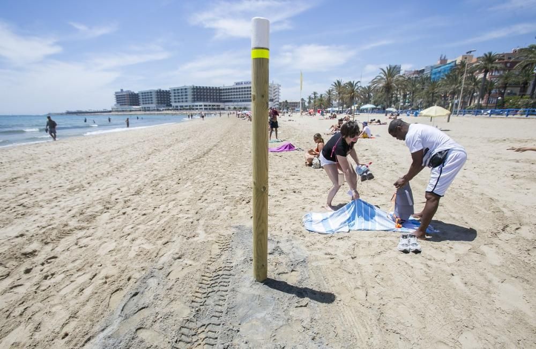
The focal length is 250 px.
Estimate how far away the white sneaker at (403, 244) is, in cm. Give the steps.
Edges: (403, 234), (403, 252)
Real size parallel to the image plane ~ 21.8 cm
Size in pixels = 252 - 234 = 18 px
Depth = focal length * real size / size in pixels = 250 * 21.8 / 18 = 302.8 cm
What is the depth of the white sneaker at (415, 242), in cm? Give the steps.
Edges: (414, 234), (415, 252)
Real size parallel to the image plane ~ 21.6 cm
Size in pixels = sqrt((415 - 414)**2 + (252 - 234)**2) = 18 px
Depth = focal length * real size / size in pixels = 250 * 21.6 / 18 = 300.0 cm
